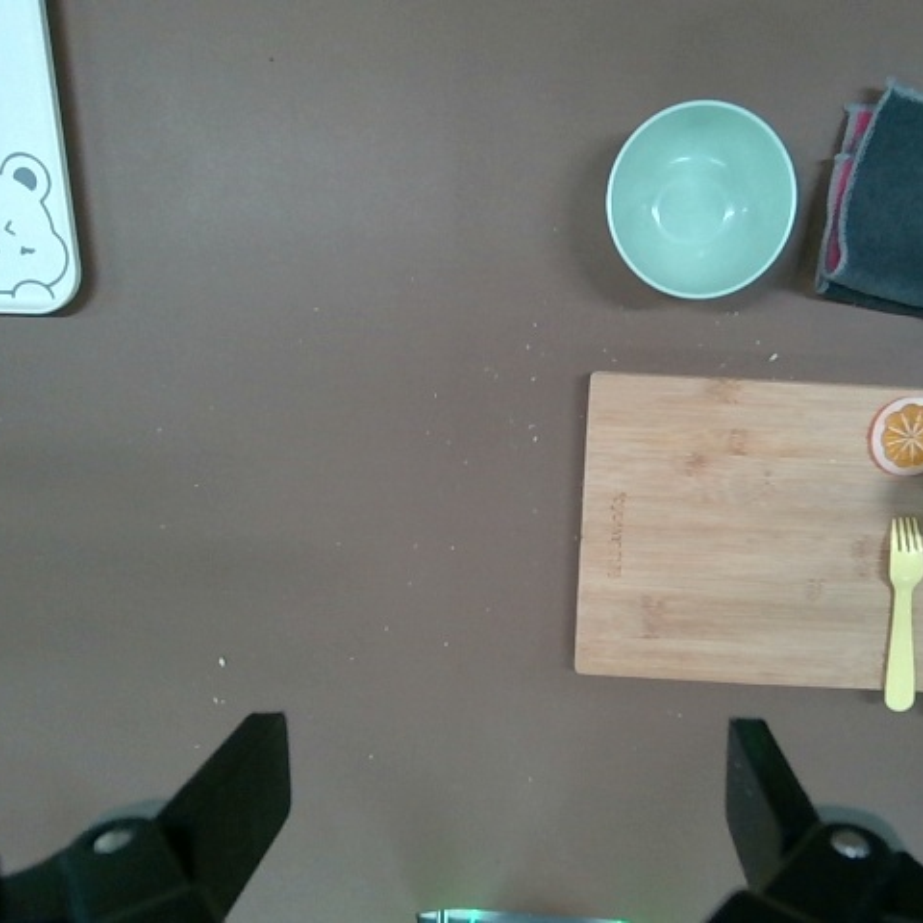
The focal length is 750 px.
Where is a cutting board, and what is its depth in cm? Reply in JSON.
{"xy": [741, 504], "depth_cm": 55.2}
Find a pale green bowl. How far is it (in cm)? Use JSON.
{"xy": [702, 193], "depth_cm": 50.2}
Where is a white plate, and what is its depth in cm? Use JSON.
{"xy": [10, 231], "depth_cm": 53.7}
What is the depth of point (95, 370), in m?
0.56
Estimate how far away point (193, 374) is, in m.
0.56
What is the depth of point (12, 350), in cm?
56.0
